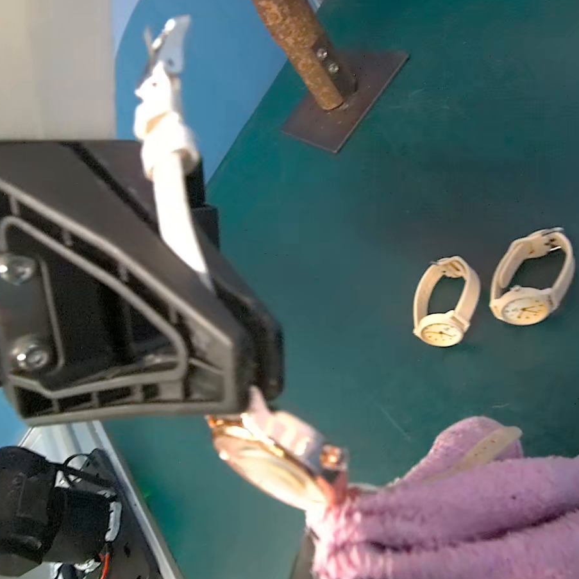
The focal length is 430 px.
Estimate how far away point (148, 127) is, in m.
0.087
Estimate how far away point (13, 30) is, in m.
0.100
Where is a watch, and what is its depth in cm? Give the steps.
Position in the image: (526, 304)
Edges: (510, 323), (557, 228)
Span in the image = sqrt((557 - 510)**2 + (323 - 228)**2) = 106 px
Actual span ~ 7.4 cm
Distance from the camera = focal length * actual span / span in the image = 430 * 7.4 / 106 = 30.0 cm
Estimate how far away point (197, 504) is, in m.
0.415
